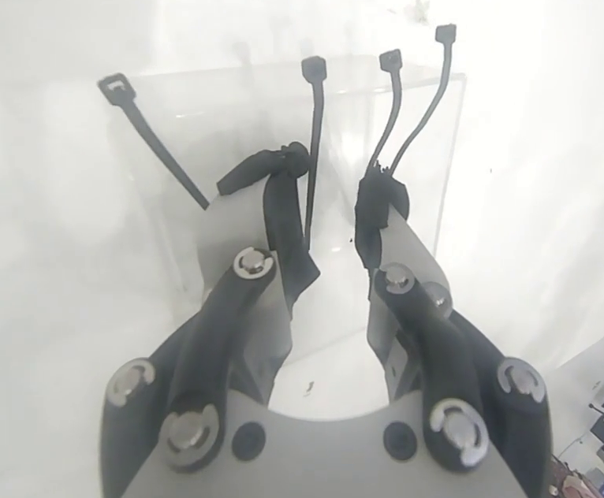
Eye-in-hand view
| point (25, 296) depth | 13 cm. |
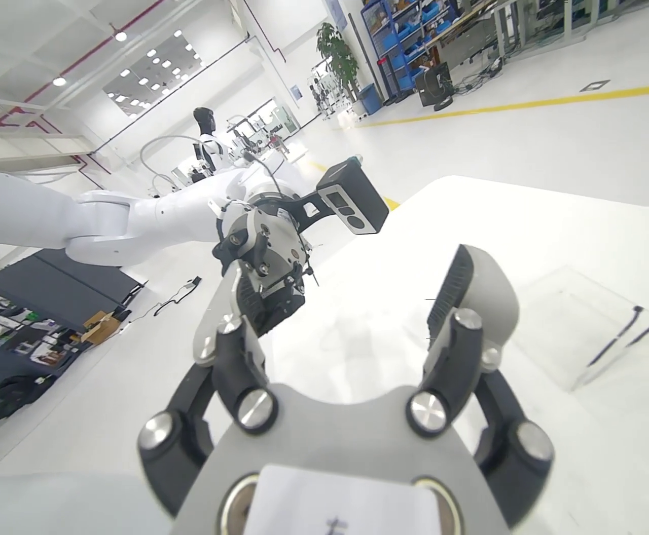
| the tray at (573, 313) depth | 26 cm. |
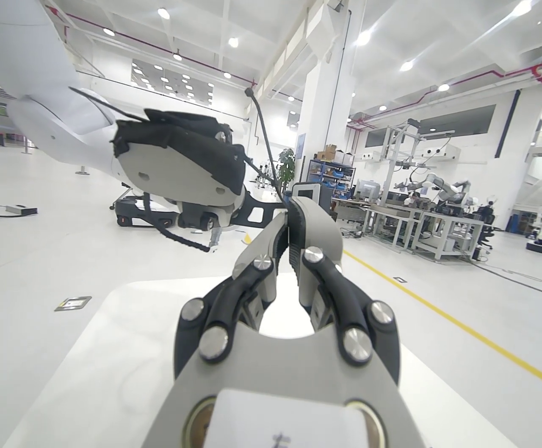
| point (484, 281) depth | 262 cm. |
